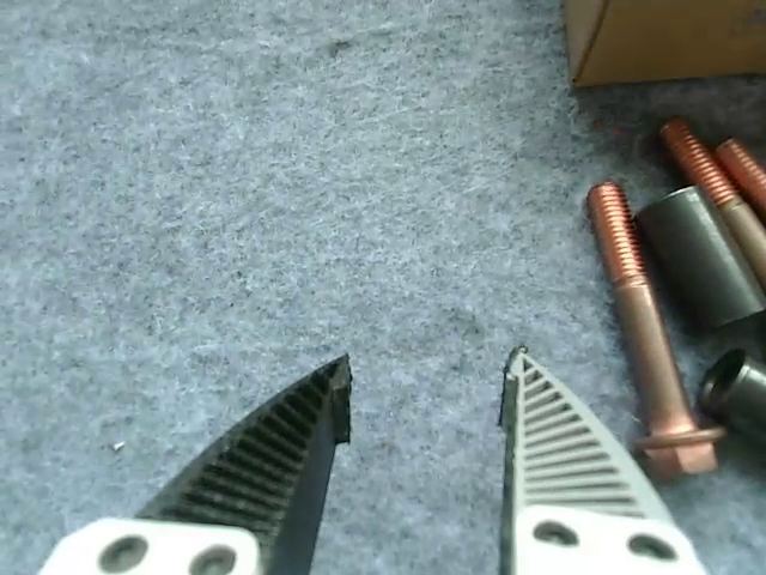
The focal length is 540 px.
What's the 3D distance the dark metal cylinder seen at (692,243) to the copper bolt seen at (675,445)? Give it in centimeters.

Roughly 4.7 centimetres

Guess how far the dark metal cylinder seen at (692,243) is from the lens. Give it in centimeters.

Roughly 13.0 centimetres

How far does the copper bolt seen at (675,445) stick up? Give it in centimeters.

Roughly 1.5 centimetres

